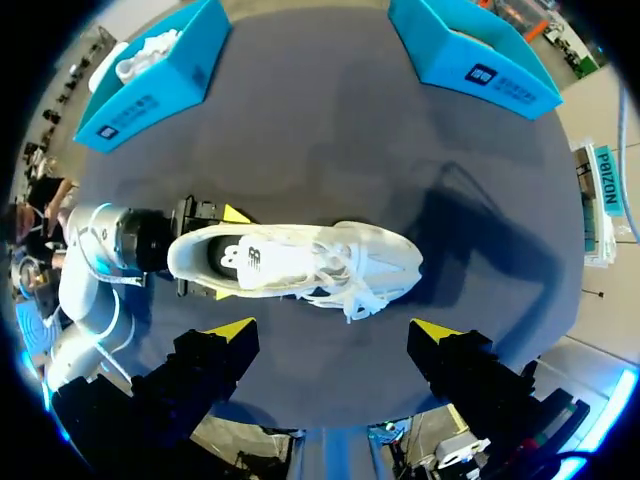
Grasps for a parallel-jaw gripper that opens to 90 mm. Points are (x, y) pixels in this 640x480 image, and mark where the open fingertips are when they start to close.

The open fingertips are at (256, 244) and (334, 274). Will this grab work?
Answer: No

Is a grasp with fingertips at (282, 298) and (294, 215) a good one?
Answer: Yes

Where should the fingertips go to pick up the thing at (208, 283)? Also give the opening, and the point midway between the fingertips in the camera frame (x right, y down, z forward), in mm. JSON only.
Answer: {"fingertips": [[283, 298], [289, 215]], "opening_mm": 88, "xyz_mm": [-50, 12, 215]}

